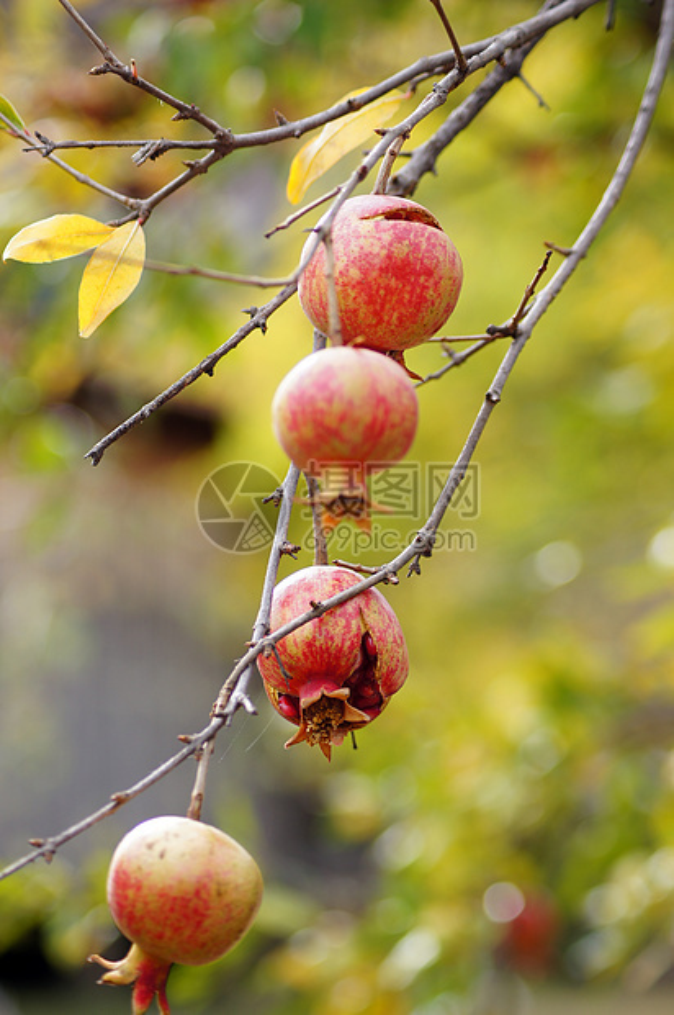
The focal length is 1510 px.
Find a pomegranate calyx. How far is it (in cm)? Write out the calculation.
Position in the image: (328, 721)
Endpoints: (285, 745), (352, 706)
Apparent span = √((352 - 285)² + (745 - 706)²) = 78 px
Actual span ≈ 3.8 cm
Distance = focal length × actual span / apparent span = 1510 × 3.8 / 78 = 73.6 cm
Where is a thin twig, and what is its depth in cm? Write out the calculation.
Position in the image: (193, 374)
Endpoints: (85, 457), (296, 287)
Apparent span = √((296 - 85)² + (457 - 287)²) = 271 px
Actual span ≈ 12.8 cm
Distance = focal length × actual span / apparent span = 1510 × 12.8 / 271 = 71.3 cm
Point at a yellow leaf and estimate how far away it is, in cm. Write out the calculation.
Position in the image: (337, 141)
Endpoints: (287, 189), (396, 90)
Apparent span = √((396 - 287)² + (189 - 90)²) = 147 px
Actual span ≈ 7.6 cm
Distance = focal length × actual span / apparent span = 1510 × 7.6 / 147 = 78.1 cm
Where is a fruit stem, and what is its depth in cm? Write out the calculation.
Position in the image: (332, 293)
Endpoints: (328, 233), (336, 344)
Apparent span = √((336 - 328)² + (344 - 233)²) = 111 px
Actual span ≈ 4.7 cm
Distance = focal length × actual span / apparent span = 1510 × 4.7 / 111 = 63.9 cm
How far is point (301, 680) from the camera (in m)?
0.732
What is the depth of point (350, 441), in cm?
62.9
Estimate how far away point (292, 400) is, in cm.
63.2
